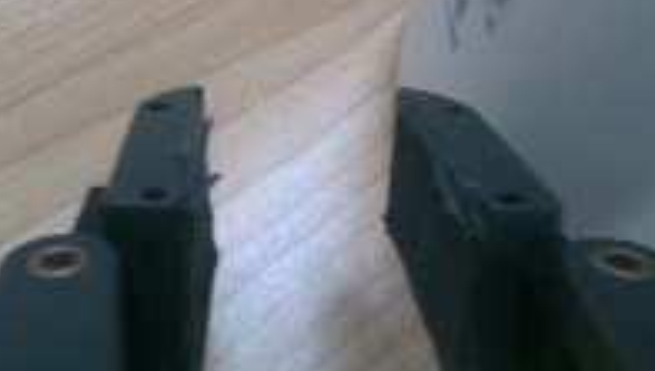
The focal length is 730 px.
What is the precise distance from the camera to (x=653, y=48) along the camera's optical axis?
86 millimetres

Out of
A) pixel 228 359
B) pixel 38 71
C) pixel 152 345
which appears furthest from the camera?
pixel 38 71

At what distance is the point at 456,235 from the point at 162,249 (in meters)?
0.033

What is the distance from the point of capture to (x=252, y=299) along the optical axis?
0.125 metres

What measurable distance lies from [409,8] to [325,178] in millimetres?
48

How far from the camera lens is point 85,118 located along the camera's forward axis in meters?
0.137

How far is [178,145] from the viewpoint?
0.292 ft

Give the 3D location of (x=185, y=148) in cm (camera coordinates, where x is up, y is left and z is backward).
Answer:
(0.5, 1.8, -8.9)

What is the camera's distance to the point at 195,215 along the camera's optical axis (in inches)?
3.20

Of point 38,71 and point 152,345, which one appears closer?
point 152,345

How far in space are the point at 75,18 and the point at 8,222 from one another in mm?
48

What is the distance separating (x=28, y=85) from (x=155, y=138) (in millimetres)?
62

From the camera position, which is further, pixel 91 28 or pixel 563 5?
pixel 91 28

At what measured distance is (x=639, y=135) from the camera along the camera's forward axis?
3.32 inches

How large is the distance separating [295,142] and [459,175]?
0.061 m

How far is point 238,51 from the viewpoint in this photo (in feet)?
0.491

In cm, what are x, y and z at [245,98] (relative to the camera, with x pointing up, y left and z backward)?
(1.7, 1.7, -14.4)

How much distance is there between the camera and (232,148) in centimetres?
13.8

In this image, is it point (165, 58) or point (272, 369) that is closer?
point (272, 369)

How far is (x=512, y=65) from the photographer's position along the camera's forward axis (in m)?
0.096

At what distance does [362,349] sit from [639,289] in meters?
0.060

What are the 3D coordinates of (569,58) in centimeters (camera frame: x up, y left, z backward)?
(1.5, -2.8, -8.7)

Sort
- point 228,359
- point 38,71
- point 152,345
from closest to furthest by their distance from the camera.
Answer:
point 152,345 → point 228,359 → point 38,71
